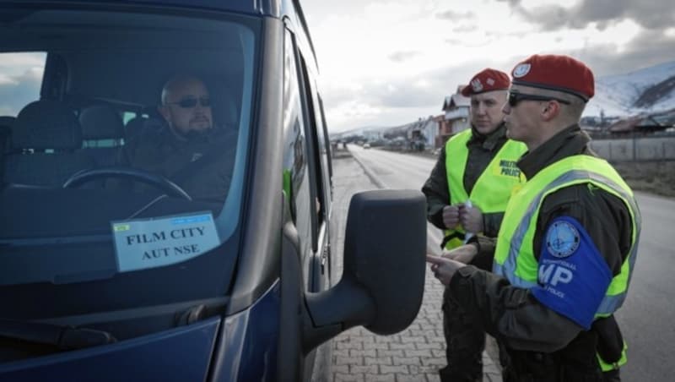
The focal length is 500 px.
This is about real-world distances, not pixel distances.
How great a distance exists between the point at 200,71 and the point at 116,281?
786mm

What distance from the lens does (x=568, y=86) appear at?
1.94 metres

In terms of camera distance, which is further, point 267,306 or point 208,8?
point 208,8

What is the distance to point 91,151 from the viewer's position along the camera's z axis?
63.2 inches

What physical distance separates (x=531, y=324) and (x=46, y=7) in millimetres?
1926

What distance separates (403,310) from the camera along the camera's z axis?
1338mm

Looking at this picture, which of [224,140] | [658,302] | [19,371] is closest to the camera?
[19,371]

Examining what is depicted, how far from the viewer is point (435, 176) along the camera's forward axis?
11.8 ft

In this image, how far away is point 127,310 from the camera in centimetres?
119

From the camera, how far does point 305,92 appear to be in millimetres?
2371

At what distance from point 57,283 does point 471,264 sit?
2.06m

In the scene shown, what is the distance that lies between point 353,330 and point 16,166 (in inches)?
143

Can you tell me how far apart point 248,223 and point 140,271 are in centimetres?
29

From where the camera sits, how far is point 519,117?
2047mm

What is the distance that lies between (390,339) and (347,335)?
1.30ft

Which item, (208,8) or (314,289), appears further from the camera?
(314,289)

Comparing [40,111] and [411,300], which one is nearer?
[411,300]

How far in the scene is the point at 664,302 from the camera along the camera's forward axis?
18.2 ft

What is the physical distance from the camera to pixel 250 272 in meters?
1.26

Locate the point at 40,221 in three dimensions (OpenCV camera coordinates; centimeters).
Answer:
(-82, 9, 140)

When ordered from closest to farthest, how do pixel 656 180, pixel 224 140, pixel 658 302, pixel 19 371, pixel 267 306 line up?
pixel 19 371, pixel 267 306, pixel 224 140, pixel 658 302, pixel 656 180

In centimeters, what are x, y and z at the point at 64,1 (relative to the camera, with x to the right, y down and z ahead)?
(-89, -61, 164)

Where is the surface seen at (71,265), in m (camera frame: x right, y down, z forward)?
(-0.68, 0.19, 1.29)
